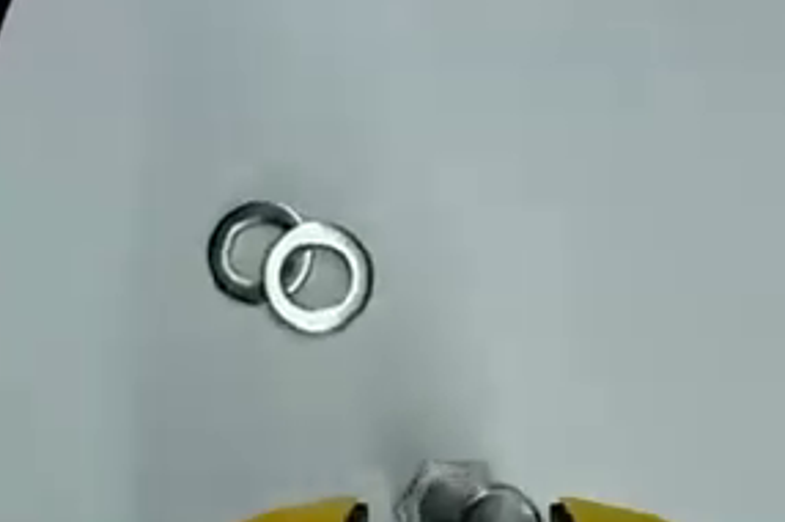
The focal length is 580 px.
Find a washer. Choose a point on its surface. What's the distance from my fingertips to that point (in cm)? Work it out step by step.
Where the fingertips would meet: at (477, 489), depth ≈ 12.8 cm
Washer: at (308, 237), depth ≈ 19.4 cm
Forward = object depth − fingertip depth = 19.4 − 12.8 = 6.6 cm
Right of the fingertips ≈ -5.2 cm
Down from the fingertips ≈ -6.0 cm
Straight-line distance = √(forward² + right² + down²) = √(6.6² + (-5.2)² + (-6.0)²) = 10.3 cm
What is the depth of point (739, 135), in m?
0.241
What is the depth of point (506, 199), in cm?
21.3
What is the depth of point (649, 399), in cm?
19.1
